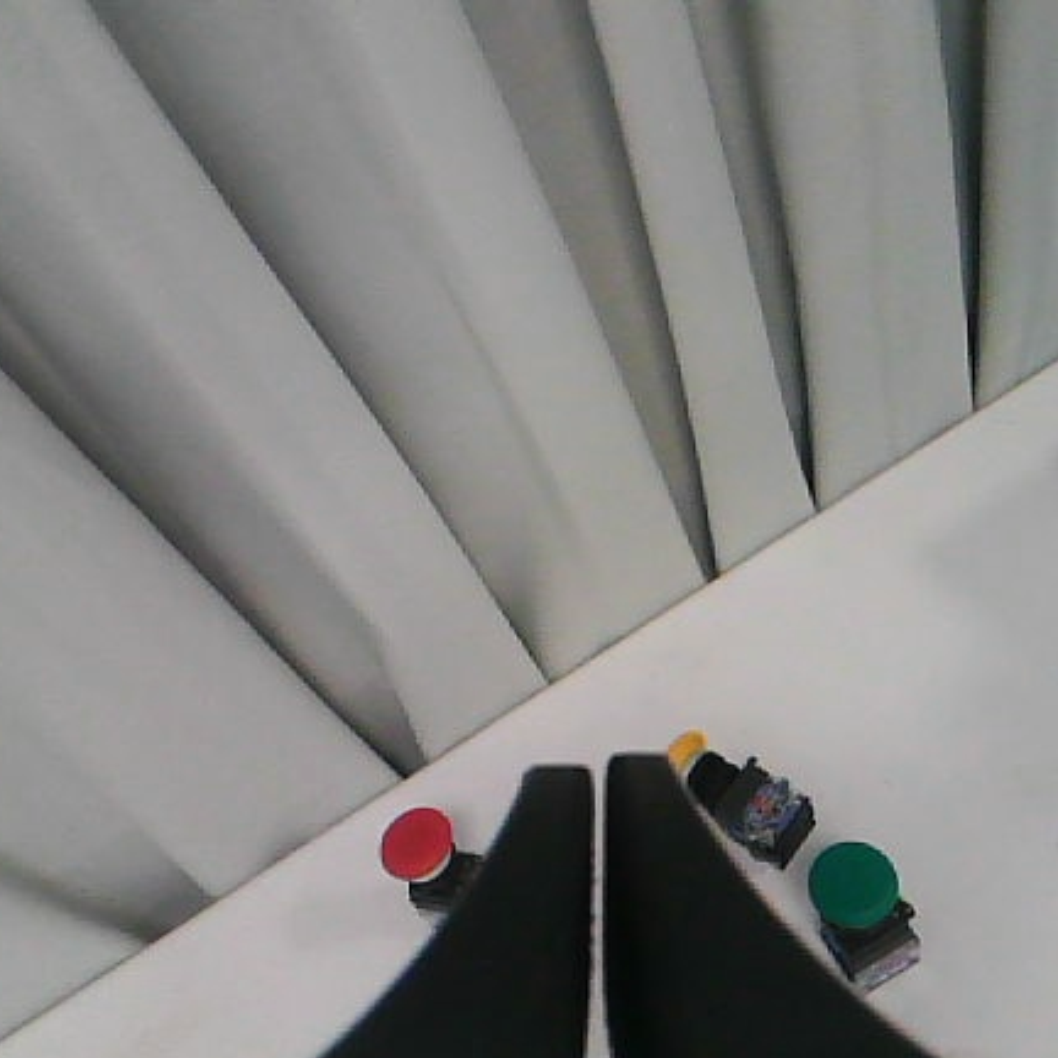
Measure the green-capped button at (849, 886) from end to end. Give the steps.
Real size ~ 3.7 cm
Opposite edges: (809, 886), (897, 886)
Size in pixels = 897 - 809 = 88 px
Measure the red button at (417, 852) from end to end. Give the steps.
Real size ~ 3.5 cm
Opposite edges: (417, 809), (417, 880)
Size in pixels = 880 - 809 = 71 px
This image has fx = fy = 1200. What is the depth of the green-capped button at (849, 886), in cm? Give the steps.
Depth = focal length * real size / size in pixels = 1200 * 3.7 / 88 = 50.5 cm
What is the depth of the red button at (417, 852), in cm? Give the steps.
Depth = focal length * real size / size in pixels = 1200 * 3.5 / 71 = 59.2 cm
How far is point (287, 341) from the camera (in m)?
0.491
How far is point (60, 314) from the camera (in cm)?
45.8
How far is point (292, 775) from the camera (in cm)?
66.8
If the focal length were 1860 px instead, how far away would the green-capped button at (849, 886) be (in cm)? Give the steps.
Depth = focal length * real size / size in pixels = 1860 * 3.7 / 88 = 78.2 cm
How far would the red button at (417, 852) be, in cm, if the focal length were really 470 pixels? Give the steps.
Depth = focal length * real size / size in pixels = 470 * 3.5 / 71 = 23.2 cm
